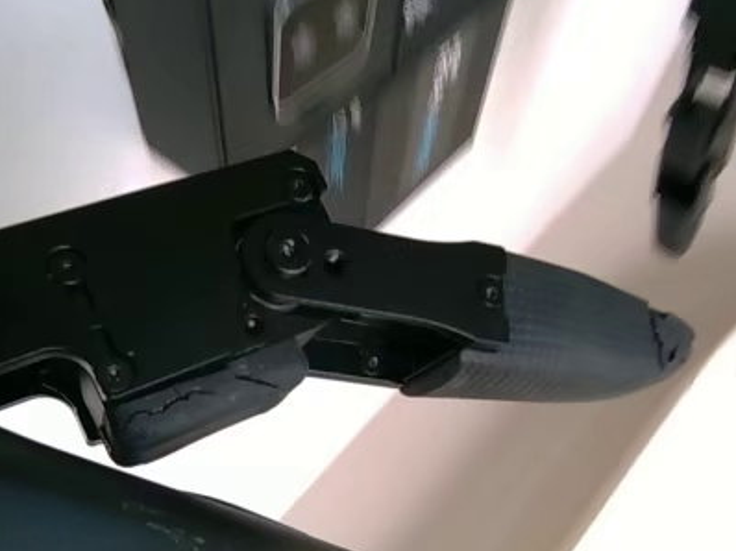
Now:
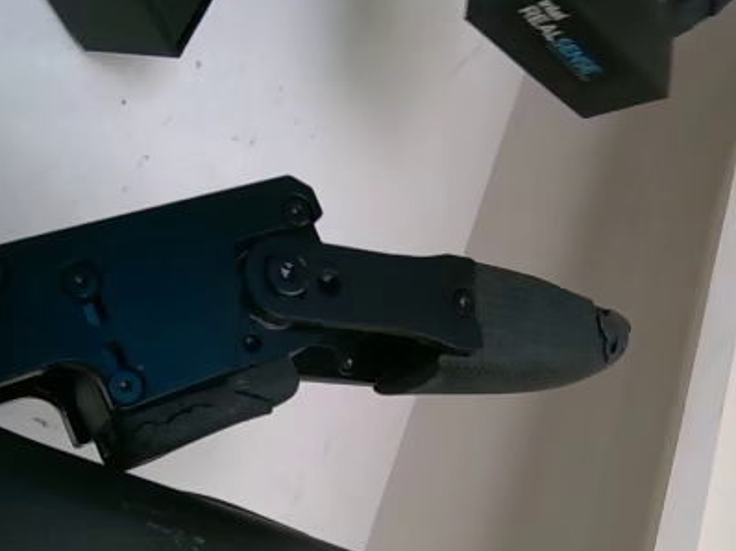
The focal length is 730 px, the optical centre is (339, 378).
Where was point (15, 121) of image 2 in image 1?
[60, 198]
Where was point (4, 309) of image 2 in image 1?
on the gripper
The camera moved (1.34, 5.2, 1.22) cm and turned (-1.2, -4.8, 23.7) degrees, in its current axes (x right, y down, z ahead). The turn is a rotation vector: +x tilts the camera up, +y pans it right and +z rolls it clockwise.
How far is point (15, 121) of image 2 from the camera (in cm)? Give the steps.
Match in image 1: (60, 198)
Lens distortion: small
Corrected for the turn = (60, 198) rotated by (1.2, 4.8, -23.7) degrees = (76, 300)
Parallax in y = 300 − 121 = 179 px
Pixels from centre = 300 − 378 = -78 px
Depth = (focal length × move down − pixels from centre × move ahead) ÷ parallax = (730 × 5.2 − (-78) × 1.22) ÷ 179 = (3796 − (-95.16)) ÷ 179 = 3891.16 ÷ 179 = 21.7 cm
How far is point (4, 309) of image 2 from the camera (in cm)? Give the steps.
Match in image 1: it moves with the camera, so can't triangulate
Depth ≈ 7.4 cm
